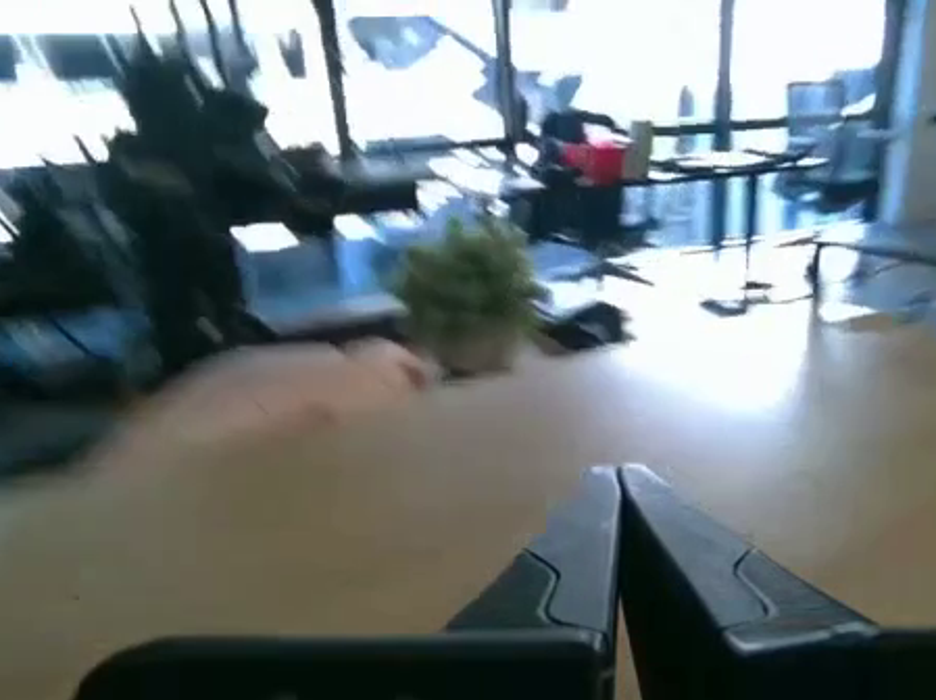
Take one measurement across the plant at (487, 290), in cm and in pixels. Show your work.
Physical size ≈ 12.6 cm
Opposite edges: (406, 318), (535, 275)
Apparent size = √((535 - 406)² + (318 - 275)²) = 136 px
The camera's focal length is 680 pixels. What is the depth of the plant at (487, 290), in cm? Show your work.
Distance from the camera = focal length · physical size / apparent size = 680 · 12.6 / 136 = 63.0 cm
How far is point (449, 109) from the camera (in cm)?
330.6
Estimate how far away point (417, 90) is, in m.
3.232
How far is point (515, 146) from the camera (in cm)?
346.9
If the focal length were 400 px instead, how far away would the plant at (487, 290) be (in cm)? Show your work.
Distance from the camera = focal length · physical size / apparent size = 400 · 12.6 / 136 = 37.1 cm
